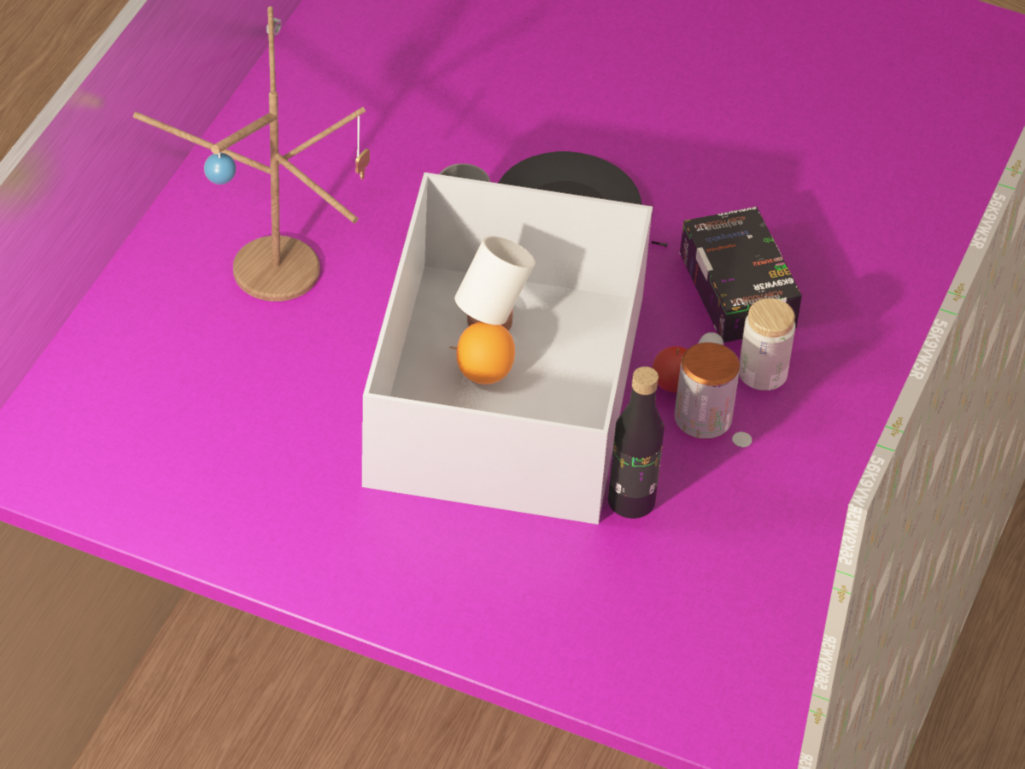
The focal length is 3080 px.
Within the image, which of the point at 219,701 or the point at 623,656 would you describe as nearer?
the point at 623,656

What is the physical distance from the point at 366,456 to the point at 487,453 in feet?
0.52

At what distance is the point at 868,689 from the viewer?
3.78m

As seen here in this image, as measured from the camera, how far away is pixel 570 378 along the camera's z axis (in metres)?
4.00

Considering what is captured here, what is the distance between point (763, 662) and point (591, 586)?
232 mm

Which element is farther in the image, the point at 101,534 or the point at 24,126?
the point at 24,126

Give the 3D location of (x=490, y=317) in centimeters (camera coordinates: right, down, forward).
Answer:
(-2.8, -8.6, 395.0)

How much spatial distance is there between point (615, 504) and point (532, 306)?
0.36 metres

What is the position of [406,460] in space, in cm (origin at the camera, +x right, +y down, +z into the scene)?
(-13.2, 9.5, 381.8)

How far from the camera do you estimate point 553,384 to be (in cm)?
399.6

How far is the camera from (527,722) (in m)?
4.72

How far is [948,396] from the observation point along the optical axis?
355.2 cm

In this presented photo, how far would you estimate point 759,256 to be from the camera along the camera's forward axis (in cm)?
408.4

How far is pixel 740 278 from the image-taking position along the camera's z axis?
13.307 feet

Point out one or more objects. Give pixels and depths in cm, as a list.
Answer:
- coin [741, 439]: 394.8 cm
- box [735, 267]: 406.8 cm

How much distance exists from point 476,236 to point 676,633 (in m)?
0.65

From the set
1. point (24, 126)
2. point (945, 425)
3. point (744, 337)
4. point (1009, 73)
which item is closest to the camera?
point (945, 425)

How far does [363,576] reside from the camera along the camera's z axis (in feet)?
12.38
